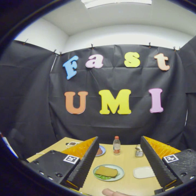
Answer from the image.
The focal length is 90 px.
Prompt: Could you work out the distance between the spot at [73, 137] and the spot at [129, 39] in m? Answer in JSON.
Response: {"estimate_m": 1.743}

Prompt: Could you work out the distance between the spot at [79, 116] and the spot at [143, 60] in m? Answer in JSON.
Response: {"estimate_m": 1.106}

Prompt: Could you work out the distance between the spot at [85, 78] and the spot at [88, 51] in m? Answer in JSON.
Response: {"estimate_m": 0.487}

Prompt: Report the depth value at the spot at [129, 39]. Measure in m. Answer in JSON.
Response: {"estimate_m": 0.934}

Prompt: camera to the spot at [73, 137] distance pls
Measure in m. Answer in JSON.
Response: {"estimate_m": 1.037}

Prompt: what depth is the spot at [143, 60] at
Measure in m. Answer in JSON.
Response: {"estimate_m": 0.869}

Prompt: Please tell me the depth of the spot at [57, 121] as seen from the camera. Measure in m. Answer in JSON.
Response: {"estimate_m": 1.099}

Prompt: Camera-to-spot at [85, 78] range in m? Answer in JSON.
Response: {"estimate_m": 1.070}

